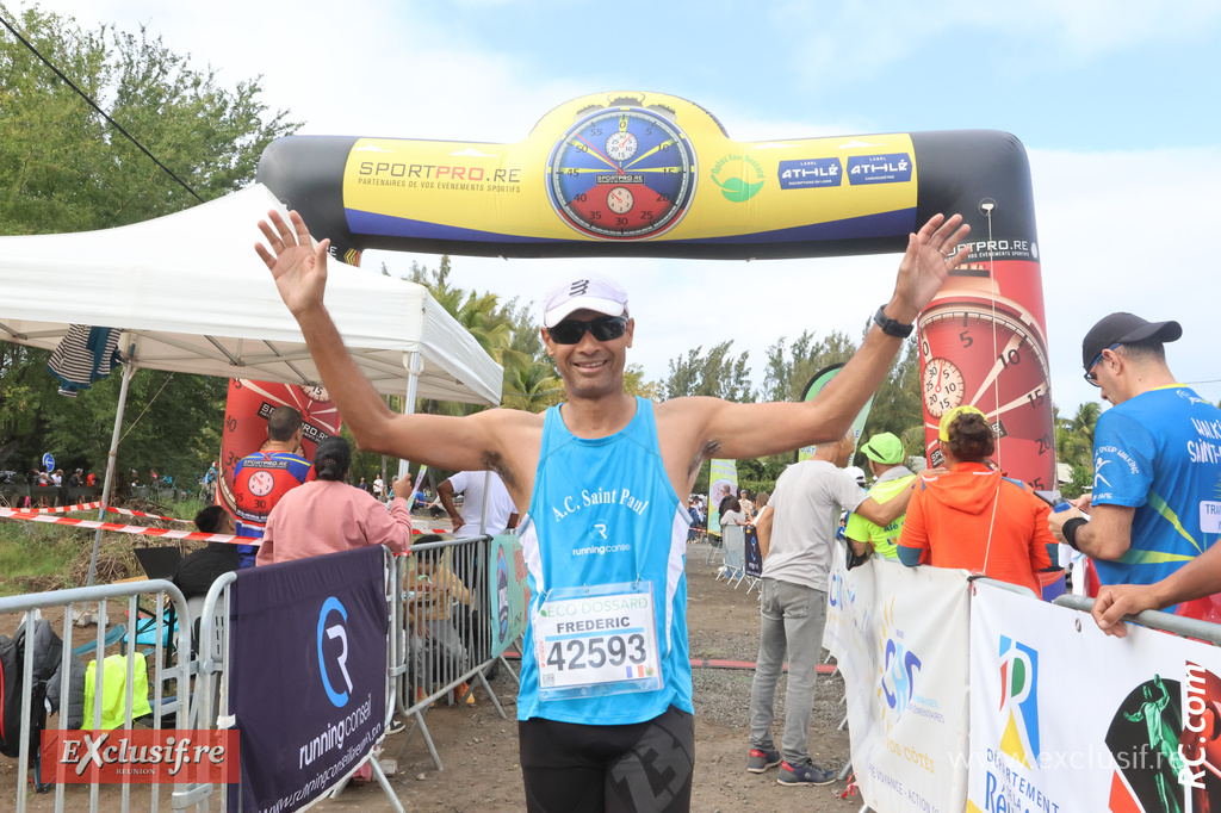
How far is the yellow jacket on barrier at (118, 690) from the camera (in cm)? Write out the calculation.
Opposite edges: (116, 654), (115, 728)
True size ≈ 32.2 cm
Size in the image = √((116 - 115)² + (728 - 654)²) = 74 px
Focal length ≈ 840 px
Depth = focal length · true size / size in the image = 840 · 32.2 / 74 = 365.5 cm
